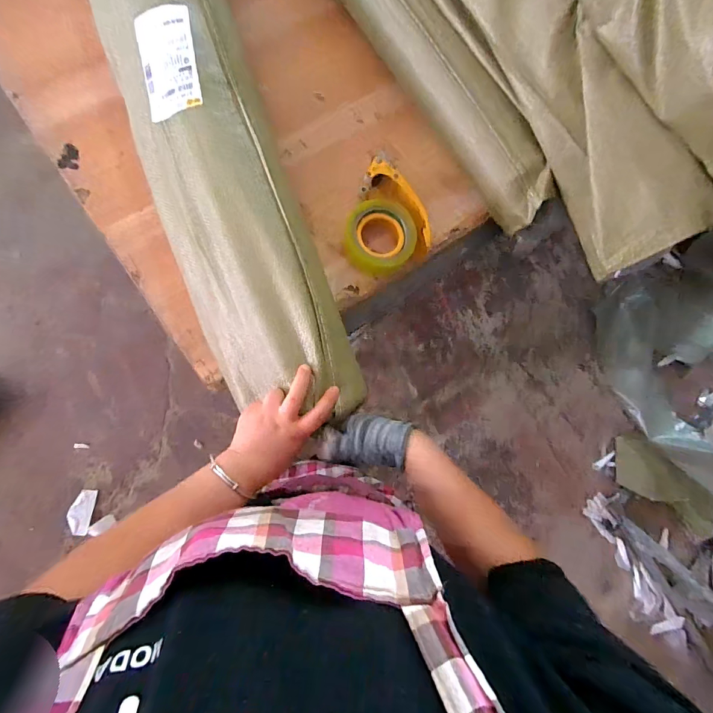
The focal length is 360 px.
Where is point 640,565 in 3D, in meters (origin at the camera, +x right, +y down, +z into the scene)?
(1.045, 0.765, 1.305)

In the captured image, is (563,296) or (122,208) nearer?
(122,208)

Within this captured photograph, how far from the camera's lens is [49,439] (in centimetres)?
119.6

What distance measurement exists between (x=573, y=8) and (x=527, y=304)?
1.048 meters

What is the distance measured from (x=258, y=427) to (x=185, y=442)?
0.915 meters

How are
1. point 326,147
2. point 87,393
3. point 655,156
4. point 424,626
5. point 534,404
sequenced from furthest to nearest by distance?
point 534,404, point 87,393, point 326,147, point 655,156, point 424,626

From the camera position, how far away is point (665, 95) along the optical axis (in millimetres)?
381

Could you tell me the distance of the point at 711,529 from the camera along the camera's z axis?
1.304 meters

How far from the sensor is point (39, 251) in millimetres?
1220

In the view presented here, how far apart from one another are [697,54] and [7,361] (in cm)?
167.8

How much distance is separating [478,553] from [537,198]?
0.457 metres

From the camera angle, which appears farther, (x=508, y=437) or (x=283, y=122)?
(x=508, y=437)

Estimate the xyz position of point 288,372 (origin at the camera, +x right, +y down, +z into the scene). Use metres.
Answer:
(-0.079, 0.018, 0.432)

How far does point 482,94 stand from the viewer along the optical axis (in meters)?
0.480

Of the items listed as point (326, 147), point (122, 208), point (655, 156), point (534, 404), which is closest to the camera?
point (655, 156)

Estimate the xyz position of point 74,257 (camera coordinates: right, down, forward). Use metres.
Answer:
(-0.955, -0.340, 1.248)

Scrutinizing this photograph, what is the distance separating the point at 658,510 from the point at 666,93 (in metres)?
1.565

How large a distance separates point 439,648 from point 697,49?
1.932 feet

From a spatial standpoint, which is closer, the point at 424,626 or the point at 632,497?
the point at 424,626

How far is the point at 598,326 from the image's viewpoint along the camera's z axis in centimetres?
137.0

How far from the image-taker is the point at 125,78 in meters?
0.471

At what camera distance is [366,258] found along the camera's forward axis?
52.8 cm

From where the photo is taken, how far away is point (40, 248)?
1221 millimetres
